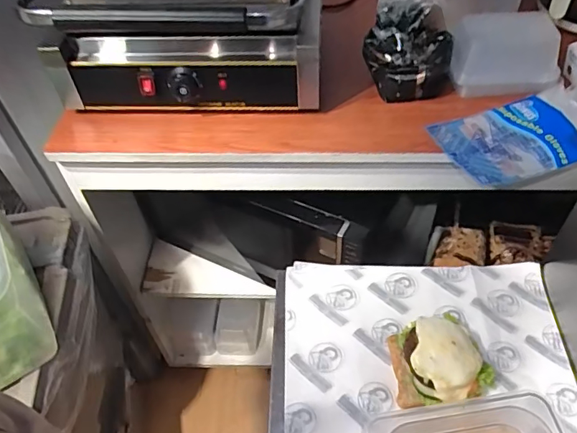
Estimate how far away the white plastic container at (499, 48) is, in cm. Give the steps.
Opposite edges: (451, 56), (559, 56)
True size ≈ 18.0 cm
Apparent size = 559 - 451 = 108 px
Focal length ≈ 480 px
Depth = focal length · true size / apparent size = 480 · 18.0 / 108 = 80.0 cm
